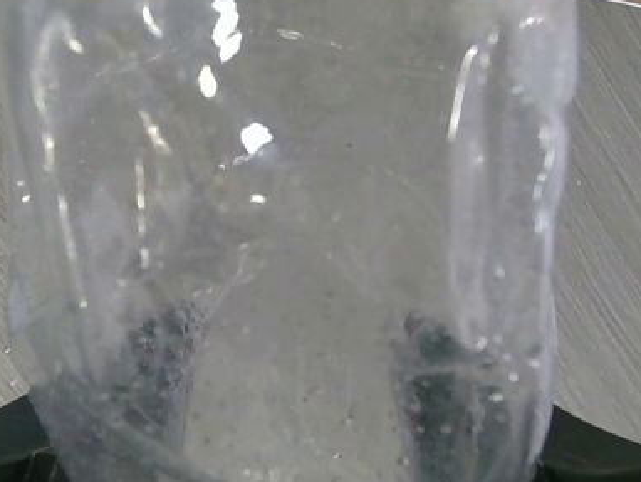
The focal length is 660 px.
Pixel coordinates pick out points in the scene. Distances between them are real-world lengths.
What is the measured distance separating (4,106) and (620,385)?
40.0cm

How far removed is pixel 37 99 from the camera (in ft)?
1.09

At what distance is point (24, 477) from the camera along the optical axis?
0.07 meters

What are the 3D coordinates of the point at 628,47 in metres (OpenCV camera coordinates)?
(0.214, -0.134, 0.458)

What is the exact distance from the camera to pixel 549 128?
0.43m

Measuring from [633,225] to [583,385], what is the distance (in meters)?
0.11

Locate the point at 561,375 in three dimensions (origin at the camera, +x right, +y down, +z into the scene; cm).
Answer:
(15.0, 8.4, 41.1)

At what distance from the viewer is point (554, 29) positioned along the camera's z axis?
43.5 centimetres

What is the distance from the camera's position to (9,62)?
1.071ft

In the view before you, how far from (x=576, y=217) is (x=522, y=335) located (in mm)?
92

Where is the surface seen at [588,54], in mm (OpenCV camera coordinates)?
(180, -125, 445)

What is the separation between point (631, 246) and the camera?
44.2 centimetres

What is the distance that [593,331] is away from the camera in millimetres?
423

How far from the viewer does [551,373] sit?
0.40m

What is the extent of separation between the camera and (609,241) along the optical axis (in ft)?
1.43

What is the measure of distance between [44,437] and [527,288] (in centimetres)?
36.0

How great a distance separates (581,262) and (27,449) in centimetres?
40.6
